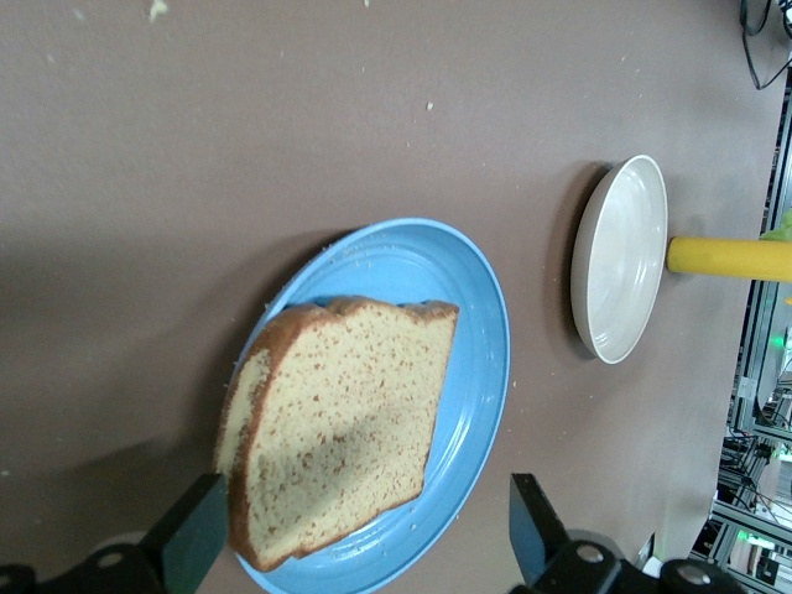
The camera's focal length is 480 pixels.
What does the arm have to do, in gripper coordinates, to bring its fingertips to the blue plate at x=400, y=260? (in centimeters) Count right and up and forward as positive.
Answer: +1.0, +7.6, +9.6
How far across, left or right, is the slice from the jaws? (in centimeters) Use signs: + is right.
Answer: -1.8
